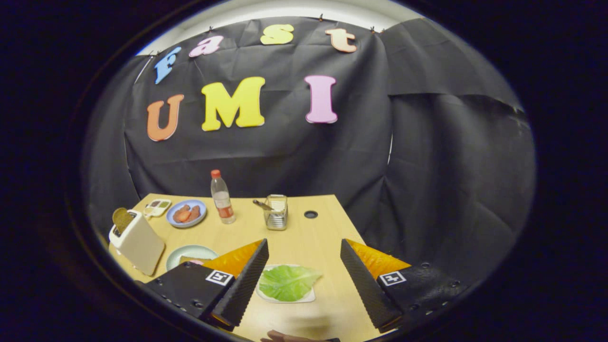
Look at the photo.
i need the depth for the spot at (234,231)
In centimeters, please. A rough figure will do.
Approx. 46 cm

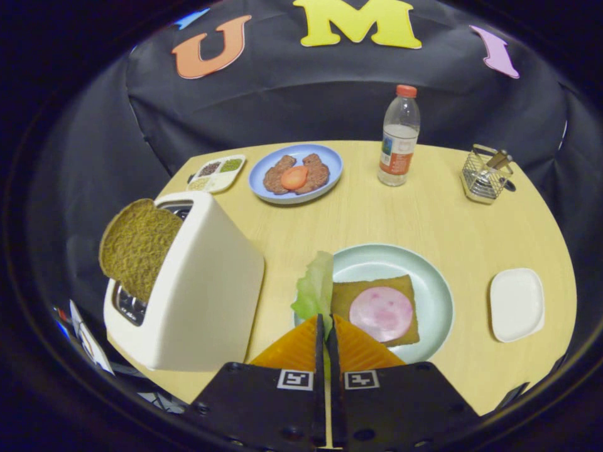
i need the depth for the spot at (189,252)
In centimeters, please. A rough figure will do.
Approx. 15 cm

